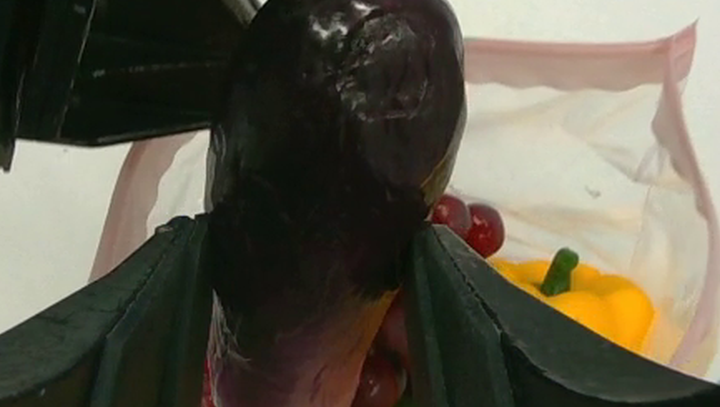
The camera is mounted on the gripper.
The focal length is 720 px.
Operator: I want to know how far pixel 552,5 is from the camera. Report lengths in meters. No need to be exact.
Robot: 0.57 m
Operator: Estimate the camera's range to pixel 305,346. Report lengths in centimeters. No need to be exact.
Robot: 14 cm
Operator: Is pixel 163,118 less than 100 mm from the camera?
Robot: Nope
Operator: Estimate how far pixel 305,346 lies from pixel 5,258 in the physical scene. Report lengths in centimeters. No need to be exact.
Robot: 39 cm
